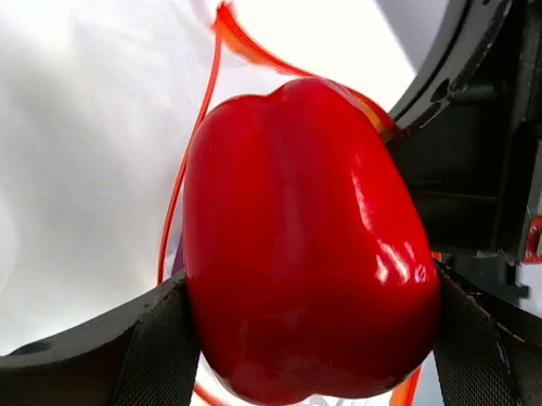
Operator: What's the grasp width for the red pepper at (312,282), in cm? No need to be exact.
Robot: roughly 6 cm
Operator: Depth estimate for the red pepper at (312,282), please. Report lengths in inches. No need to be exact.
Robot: 4 in from the camera.
